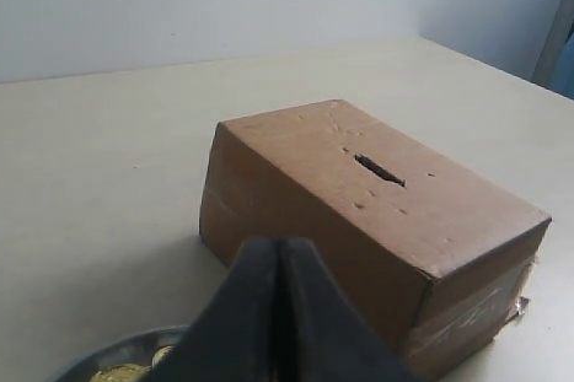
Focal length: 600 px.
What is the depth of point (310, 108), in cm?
48.8
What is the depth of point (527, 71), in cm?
151.6
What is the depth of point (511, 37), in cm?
138.4
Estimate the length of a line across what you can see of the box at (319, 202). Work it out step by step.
True size ~ 23.3 cm
Edge pixels: (213, 142), (510, 310)
Size in the image = sqrt((510 - 213)**2 + (310 - 142)**2) = 341 px
